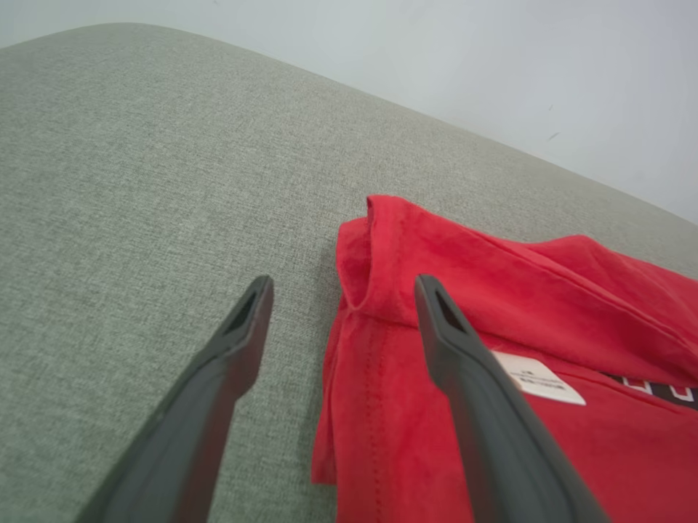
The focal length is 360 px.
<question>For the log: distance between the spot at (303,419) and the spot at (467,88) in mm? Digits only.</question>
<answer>545</answer>
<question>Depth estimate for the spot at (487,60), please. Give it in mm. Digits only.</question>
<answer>504</answer>
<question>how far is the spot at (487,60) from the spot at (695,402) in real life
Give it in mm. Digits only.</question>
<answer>483</answer>
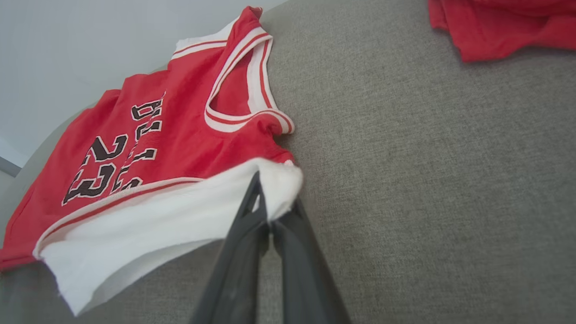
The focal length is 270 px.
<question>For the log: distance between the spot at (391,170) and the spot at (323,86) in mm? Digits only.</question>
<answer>87</answer>
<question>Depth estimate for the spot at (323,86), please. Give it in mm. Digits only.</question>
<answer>203</answer>
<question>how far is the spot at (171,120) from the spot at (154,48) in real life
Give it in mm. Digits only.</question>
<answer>463</answer>
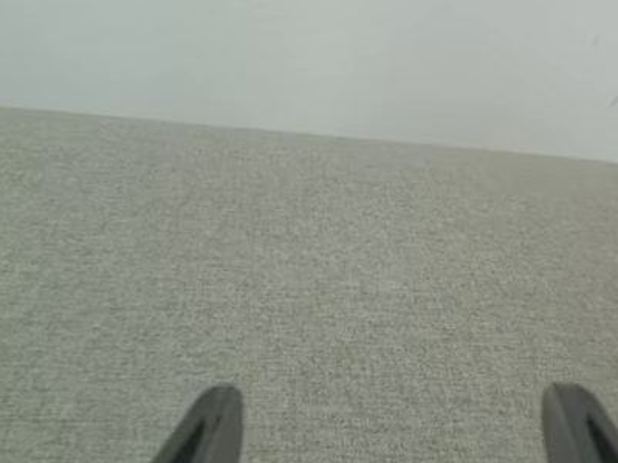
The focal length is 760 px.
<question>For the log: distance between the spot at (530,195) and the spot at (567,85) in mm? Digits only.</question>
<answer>256</answer>
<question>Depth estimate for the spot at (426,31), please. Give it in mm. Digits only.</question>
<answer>543</answer>
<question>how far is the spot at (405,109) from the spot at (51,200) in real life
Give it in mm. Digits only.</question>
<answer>329</answer>
